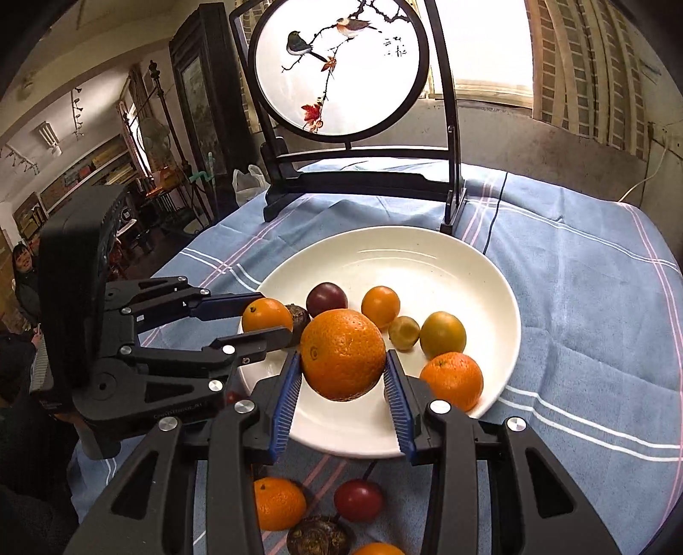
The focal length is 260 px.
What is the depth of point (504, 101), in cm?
60.9
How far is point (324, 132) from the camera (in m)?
0.375
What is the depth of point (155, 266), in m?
2.223
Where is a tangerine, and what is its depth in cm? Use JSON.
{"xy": [453, 376], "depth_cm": 15.0}
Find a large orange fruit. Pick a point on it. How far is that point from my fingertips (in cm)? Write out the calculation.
Where the fingertips would meet: pixel (345, 363), depth ≈ 12.9 cm
Large orange fruit: pixel (342, 346), depth ≈ 10.8 cm
Ahead = object depth − fingertip depth = 10.8 − 12.9 = -2.1 cm
Right of the fingertips ≈ -0.1 cm
Down from the fingertips ≈ -1.3 cm
Distance = √(ahead² + right² + down²) = √((-2.1)² + (-0.1)² + (-1.3)²) = 2.5 cm
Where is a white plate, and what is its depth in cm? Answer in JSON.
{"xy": [435, 272], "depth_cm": 27.4}
